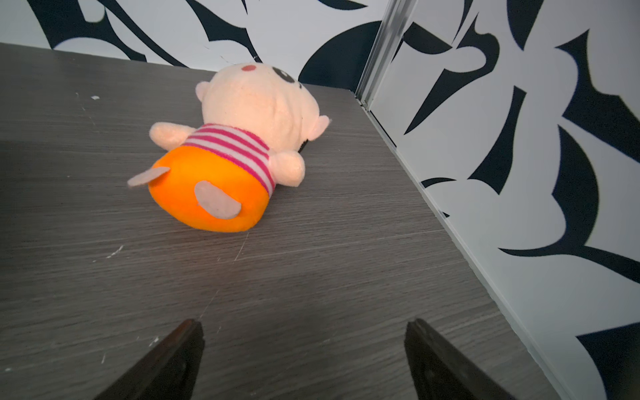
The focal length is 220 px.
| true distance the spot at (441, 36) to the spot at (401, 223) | 0.303 m |
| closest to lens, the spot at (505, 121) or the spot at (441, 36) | the spot at (505, 121) |
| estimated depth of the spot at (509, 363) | 0.189 m |
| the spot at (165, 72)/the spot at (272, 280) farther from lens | the spot at (165, 72) |
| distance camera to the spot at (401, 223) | 0.264 m |
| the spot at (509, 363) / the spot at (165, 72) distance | 0.530 m |
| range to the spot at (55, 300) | 0.143 m |
